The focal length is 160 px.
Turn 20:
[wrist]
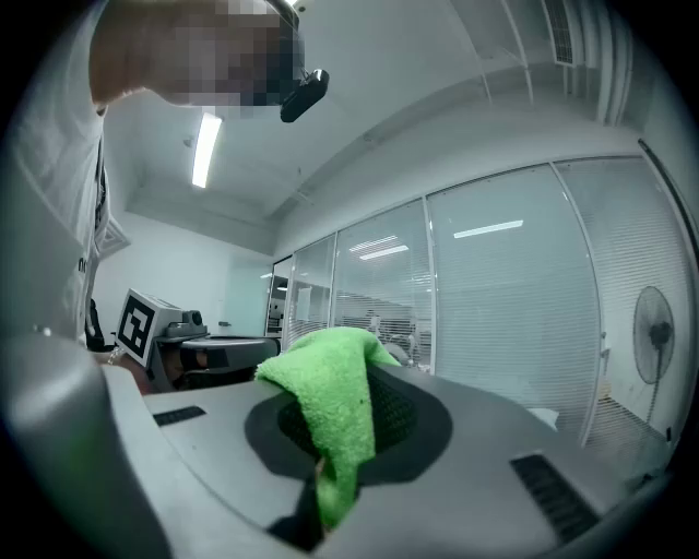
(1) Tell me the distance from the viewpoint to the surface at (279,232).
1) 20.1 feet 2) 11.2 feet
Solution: 2
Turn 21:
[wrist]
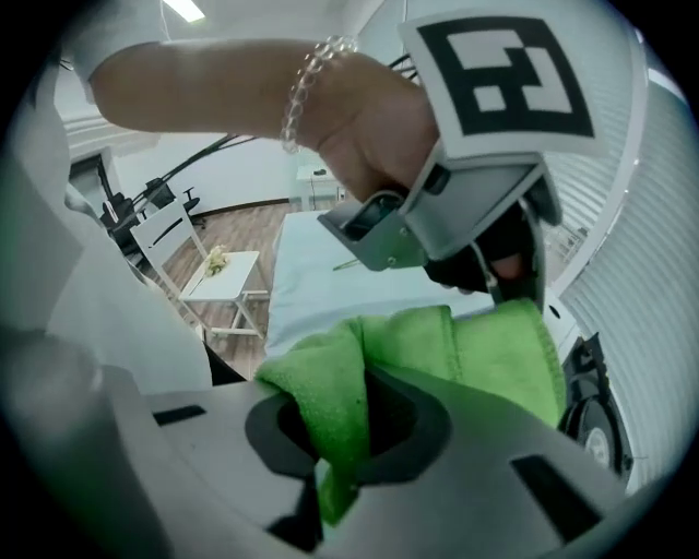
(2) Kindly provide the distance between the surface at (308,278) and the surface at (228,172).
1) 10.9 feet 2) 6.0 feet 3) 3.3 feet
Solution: 1
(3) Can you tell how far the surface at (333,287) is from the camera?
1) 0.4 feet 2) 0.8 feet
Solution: 2
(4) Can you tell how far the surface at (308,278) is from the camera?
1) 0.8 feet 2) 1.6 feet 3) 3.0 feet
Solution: 1
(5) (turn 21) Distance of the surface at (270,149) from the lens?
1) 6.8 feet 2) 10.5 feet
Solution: 1
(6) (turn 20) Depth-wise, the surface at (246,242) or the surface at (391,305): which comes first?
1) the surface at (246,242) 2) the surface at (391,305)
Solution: 2
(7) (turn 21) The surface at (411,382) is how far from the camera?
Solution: 0.2 feet
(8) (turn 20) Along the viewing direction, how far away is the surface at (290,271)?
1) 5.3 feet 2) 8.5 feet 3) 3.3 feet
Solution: 2
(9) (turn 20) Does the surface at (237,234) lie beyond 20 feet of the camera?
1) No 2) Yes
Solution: 1
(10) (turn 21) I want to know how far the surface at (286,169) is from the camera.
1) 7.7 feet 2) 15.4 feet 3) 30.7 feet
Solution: 1
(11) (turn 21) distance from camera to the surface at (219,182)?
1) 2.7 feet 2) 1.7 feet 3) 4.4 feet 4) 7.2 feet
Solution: 4
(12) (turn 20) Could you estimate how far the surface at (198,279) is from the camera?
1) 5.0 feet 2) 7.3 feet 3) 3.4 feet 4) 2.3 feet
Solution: 2
